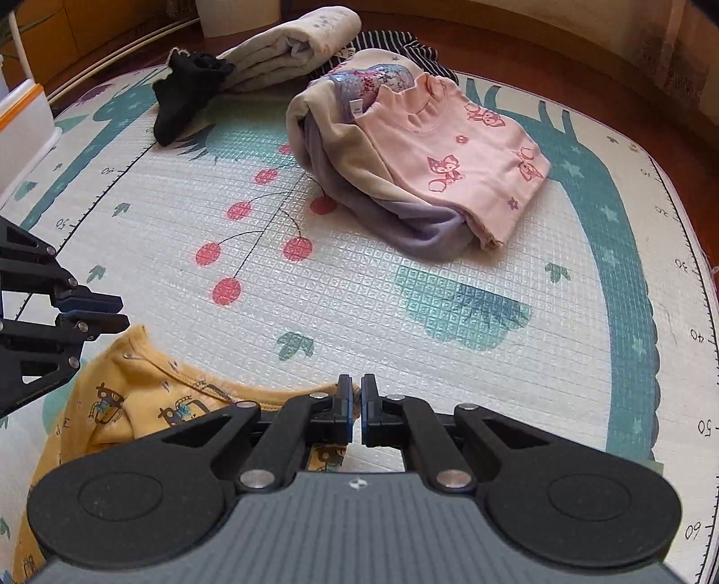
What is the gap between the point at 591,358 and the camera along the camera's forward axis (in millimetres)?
208

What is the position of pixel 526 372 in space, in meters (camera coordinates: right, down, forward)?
(0.119, 0.048, 0.207)

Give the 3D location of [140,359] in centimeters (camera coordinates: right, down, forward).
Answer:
(-14.2, 3.7, 18.6)

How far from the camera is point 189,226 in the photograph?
0.28 m

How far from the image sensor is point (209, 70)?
318mm

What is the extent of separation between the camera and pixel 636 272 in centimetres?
25.0

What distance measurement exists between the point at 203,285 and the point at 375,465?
0.18 meters

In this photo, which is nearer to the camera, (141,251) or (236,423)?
(236,423)

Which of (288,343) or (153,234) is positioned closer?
(288,343)

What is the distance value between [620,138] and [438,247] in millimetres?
510

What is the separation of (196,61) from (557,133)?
0.54 metres

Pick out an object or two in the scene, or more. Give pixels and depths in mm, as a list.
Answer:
- rolled cream blanket (288, 45): 333 mm
- play mat (405, 306): 235 mm
- striped navy garment (405, 45): 430 mm
- black cloth (180, 99): 348 mm
- yellow car-print shirt (130, 400): 176 mm

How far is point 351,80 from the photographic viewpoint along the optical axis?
0.23m

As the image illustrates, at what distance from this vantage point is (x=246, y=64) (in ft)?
1.21

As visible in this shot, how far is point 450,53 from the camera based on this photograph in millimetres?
552

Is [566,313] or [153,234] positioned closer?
[566,313]

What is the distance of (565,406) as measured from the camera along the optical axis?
7.55 inches

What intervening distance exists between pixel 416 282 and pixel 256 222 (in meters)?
0.15
